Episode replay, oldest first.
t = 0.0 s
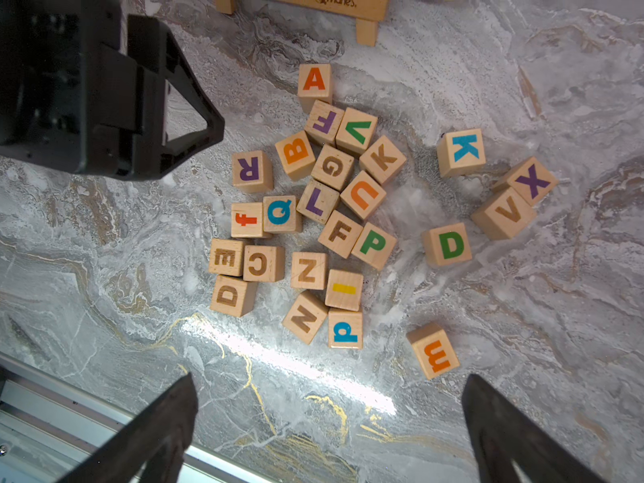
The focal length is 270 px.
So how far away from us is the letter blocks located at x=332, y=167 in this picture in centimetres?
About 24 cm
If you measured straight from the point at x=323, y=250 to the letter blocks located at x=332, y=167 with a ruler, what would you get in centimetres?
About 7 cm
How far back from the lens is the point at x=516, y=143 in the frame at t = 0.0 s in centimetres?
About 25 cm
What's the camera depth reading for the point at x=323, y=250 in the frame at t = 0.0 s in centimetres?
About 27 cm
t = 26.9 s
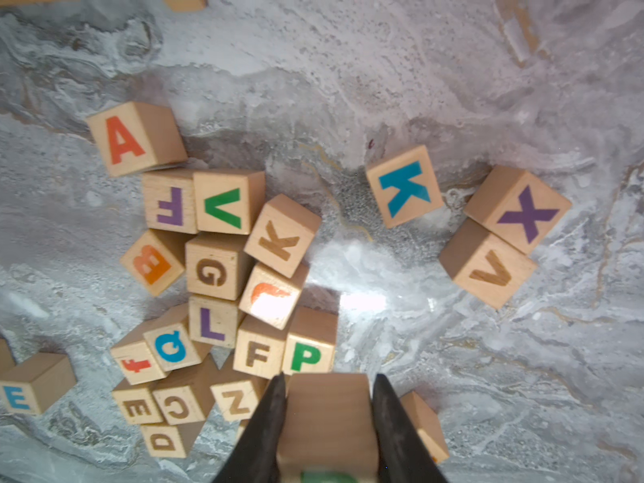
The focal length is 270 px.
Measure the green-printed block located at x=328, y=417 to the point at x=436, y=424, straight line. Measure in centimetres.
About 15 cm
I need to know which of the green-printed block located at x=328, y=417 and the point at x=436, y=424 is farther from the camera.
The point at x=436, y=424
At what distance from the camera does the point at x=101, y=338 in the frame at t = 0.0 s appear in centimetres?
About 29 cm
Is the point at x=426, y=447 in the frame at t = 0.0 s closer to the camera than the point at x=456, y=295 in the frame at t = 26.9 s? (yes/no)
No
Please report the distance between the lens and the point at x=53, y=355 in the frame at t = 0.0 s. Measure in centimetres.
About 29 cm
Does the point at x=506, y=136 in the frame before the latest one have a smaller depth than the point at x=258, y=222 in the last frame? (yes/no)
No
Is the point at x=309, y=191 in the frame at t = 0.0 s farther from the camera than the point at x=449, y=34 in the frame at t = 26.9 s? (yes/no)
Yes
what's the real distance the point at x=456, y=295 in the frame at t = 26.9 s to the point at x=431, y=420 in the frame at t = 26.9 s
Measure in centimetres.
About 9 cm
